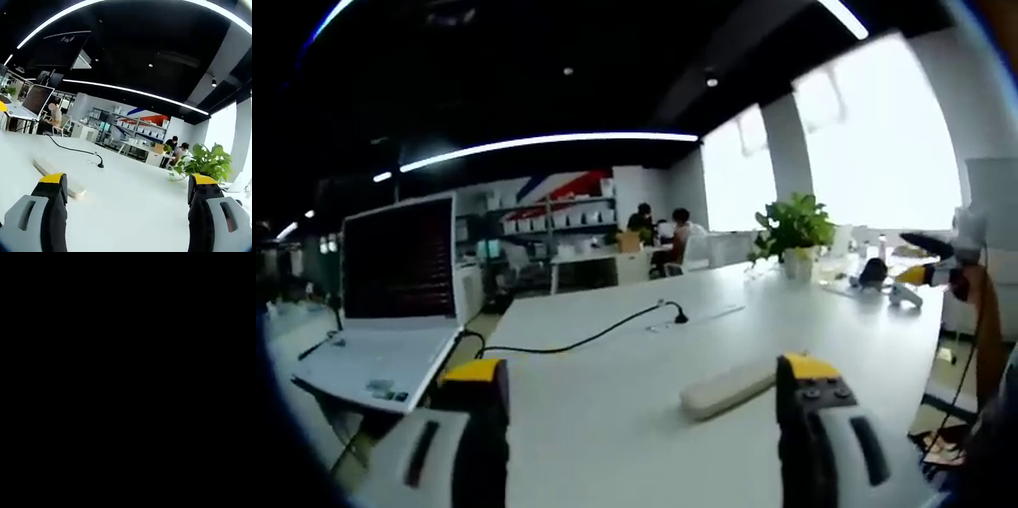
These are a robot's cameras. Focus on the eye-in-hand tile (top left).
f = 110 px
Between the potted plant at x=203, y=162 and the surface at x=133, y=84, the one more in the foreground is the potted plant at x=203, y=162.
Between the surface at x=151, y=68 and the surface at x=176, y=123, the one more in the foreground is the surface at x=151, y=68.
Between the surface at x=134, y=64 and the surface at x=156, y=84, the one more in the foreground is the surface at x=134, y=64.
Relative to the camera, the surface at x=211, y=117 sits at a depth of 324 centimetres.
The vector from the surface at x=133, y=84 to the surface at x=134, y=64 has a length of 120 centimetres.
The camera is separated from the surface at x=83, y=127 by 337 centimetres.
